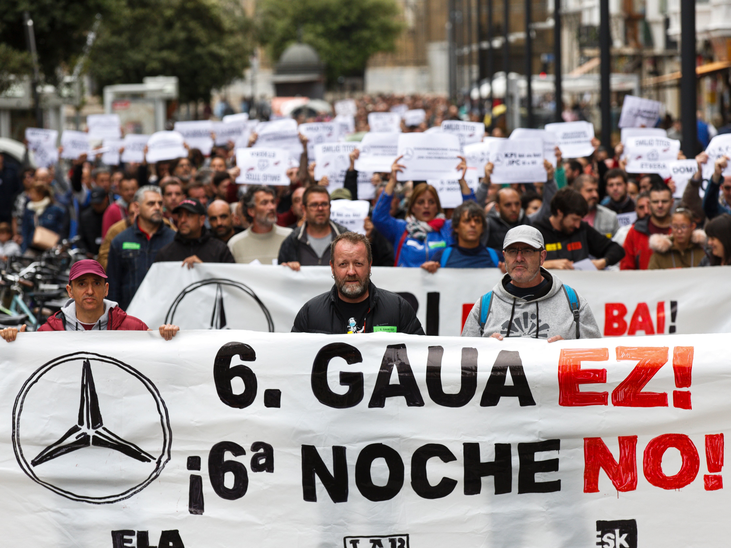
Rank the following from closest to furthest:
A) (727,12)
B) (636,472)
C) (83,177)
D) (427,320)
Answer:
(636,472) → (427,320) → (83,177) → (727,12)

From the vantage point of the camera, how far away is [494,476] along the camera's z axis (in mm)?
10170

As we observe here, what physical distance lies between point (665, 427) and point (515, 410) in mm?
635

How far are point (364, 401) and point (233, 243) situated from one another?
21.8 ft

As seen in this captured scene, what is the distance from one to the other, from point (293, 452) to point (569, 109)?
222ft

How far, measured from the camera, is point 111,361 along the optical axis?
420 inches

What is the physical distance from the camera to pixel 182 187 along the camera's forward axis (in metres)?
22.4

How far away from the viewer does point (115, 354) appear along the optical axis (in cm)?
1068

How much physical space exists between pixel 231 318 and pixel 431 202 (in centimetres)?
175

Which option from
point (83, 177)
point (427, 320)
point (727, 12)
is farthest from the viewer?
point (727, 12)

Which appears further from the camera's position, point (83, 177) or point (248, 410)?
point (83, 177)

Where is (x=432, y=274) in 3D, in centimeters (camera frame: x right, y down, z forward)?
(43, 0, 1555)

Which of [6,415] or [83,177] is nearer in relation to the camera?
[6,415]

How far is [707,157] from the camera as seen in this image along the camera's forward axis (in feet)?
59.1

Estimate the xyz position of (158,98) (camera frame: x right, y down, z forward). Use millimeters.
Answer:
(-5358, -4544, 62867)

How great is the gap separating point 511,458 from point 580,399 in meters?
0.39

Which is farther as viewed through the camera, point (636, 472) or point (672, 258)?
point (672, 258)

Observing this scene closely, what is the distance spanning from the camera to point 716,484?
10025 mm

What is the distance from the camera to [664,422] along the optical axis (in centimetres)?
1020

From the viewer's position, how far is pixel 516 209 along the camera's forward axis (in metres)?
17.3

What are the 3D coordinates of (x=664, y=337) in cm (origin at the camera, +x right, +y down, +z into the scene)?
(128, 27, 1042)

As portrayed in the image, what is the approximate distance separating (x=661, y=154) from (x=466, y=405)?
40.8 ft

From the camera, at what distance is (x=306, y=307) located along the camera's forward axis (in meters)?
11.2
